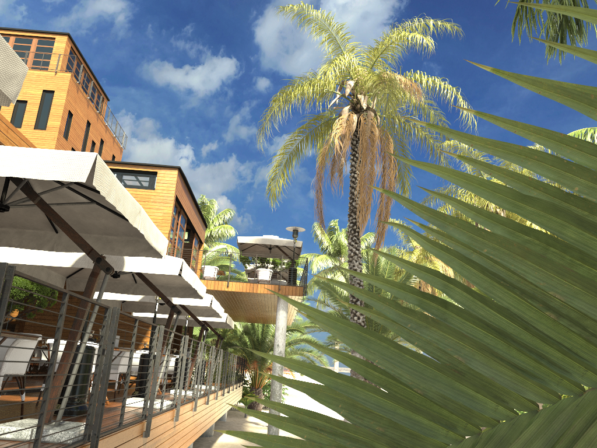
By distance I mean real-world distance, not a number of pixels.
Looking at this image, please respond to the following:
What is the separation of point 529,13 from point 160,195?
12648 millimetres

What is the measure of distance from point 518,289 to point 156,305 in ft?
30.5

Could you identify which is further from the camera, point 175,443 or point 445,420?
point 175,443

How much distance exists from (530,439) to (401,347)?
14 centimetres

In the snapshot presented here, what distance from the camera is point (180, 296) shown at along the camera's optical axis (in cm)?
881

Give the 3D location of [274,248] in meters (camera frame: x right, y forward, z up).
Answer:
(-0.94, 20.18, -1.33)

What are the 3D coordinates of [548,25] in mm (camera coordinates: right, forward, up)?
(5418, 11211, 4078)

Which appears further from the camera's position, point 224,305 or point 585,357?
point 224,305

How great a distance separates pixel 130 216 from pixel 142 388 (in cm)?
544

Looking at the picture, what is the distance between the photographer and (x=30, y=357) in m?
4.90

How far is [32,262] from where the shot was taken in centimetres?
649

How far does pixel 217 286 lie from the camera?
672 inches

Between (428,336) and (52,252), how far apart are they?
22.6 feet

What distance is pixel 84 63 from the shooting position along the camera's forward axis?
32578 millimetres

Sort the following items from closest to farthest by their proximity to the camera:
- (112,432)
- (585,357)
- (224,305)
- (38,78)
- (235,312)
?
(585,357), (112,432), (224,305), (235,312), (38,78)

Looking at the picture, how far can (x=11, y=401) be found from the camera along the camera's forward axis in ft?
21.5

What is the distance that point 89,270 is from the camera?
854cm

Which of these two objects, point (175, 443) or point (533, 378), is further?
point (175, 443)

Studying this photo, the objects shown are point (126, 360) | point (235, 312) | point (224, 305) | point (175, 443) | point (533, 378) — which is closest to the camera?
point (533, 378)

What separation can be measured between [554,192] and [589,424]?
156mm

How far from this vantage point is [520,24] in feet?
28.6

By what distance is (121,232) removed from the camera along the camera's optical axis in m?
5.54

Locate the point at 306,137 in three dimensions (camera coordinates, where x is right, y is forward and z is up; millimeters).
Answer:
(261, 17154, 2545)
